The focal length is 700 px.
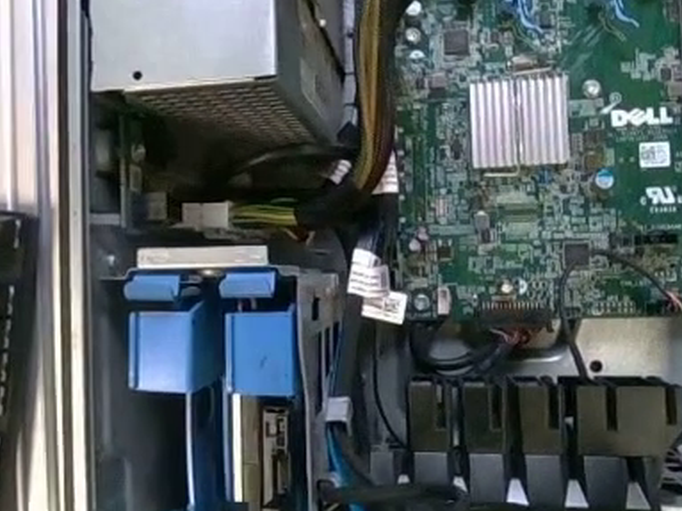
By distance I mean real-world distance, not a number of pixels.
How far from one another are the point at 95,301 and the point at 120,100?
0.067 metres

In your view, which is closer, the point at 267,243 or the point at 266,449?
the point at 266,449

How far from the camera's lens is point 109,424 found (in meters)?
0.231

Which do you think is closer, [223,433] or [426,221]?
[223,433]

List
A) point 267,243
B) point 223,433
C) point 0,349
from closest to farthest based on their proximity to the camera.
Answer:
point 223,433
point 267,243
point 0,349

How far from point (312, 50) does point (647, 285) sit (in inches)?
7.32

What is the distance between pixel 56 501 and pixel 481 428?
0.265 metres

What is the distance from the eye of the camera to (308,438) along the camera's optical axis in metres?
0.225

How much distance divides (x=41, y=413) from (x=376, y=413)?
202mm

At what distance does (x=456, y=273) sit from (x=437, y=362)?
4.4cm

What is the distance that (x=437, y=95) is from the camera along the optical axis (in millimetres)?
345

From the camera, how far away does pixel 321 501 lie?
0.791 feet

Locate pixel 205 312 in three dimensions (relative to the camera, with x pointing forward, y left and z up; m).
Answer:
(0.230, 0.045, -0.019)

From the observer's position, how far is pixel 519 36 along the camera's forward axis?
34.2 centimetres

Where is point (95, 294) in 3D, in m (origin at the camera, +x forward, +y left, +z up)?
(0.219, 0.079, -0.013)

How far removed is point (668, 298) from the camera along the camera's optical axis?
1.037 ft

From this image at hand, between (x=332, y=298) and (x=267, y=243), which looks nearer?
(x=332, y=298)

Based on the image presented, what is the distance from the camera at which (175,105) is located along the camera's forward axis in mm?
238

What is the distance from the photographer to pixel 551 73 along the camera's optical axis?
33.4 cm

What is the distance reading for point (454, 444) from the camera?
0.272 meters

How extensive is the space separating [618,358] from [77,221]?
0.843ft

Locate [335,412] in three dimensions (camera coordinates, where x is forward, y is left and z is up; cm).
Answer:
(26.5, 0.2, -5.9)

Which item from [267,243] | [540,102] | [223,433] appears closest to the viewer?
[223,433]
